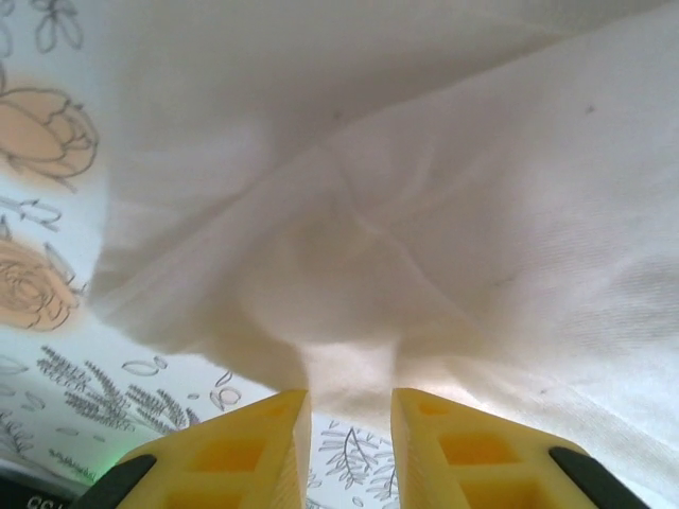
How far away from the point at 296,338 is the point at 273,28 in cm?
6.5

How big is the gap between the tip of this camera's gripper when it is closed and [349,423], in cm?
2.4

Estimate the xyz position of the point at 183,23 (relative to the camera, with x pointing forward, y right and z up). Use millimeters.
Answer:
(63, -25, 36)

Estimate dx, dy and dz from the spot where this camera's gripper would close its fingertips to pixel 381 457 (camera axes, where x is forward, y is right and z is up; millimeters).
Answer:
(29, 10, -26)

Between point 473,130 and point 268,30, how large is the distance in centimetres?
3.7

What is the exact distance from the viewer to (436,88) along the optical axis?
67mm

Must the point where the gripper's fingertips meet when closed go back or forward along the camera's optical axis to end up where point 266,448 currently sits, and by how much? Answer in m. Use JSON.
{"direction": "back", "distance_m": 0.028}

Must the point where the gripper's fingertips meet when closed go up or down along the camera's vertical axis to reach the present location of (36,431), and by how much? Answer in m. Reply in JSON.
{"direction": "down", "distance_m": 0.018}

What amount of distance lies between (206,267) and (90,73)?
4.0 centimetres

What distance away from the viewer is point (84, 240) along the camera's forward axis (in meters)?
0.08

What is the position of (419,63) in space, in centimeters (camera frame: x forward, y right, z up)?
(6.5, 1.2, 3.0)

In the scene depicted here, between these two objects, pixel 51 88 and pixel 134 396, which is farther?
pixel 134 396

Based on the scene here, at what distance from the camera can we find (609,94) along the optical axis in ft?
0.22

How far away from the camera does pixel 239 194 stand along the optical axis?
7.8 centimetres

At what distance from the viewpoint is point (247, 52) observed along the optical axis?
0.07 metres

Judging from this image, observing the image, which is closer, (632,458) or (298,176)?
(298,176)

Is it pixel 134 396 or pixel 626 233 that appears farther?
pixel 134 396

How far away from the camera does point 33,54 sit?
66 mm

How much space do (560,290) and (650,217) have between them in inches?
0.84

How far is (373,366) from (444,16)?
75mm

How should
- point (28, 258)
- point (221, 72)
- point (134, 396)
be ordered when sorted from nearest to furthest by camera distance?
point (221, 72), point (28, 258), point (134, 396)

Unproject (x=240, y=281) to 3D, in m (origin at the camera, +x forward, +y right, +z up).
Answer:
(0.089, -0.022, -0.006)

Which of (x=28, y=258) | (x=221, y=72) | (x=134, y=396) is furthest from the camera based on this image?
(x=134, y=396)

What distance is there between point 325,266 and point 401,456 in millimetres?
41

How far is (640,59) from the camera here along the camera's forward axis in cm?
6.4

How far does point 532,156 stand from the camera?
0.07 m

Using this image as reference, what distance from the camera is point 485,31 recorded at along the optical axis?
6.2 centimetres
